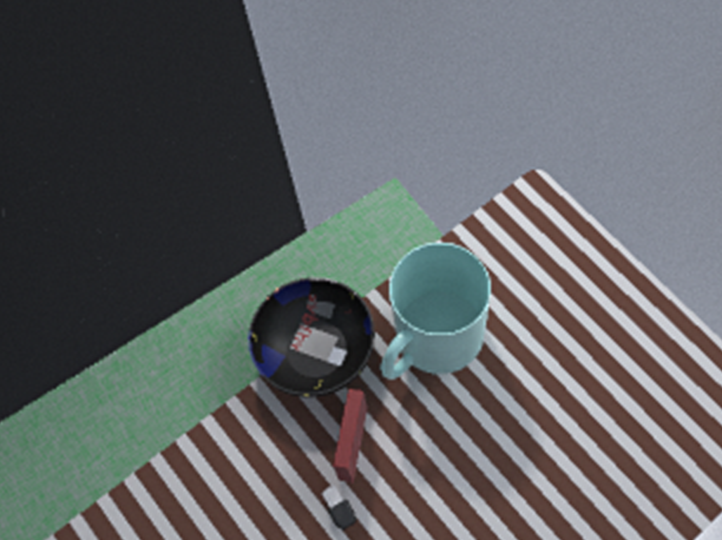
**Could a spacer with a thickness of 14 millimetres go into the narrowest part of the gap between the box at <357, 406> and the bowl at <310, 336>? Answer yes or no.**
no

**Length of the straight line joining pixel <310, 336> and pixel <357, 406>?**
104 millimetres

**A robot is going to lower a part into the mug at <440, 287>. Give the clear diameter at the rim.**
78 millimetres

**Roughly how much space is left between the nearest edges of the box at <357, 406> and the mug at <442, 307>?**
21 millimetres

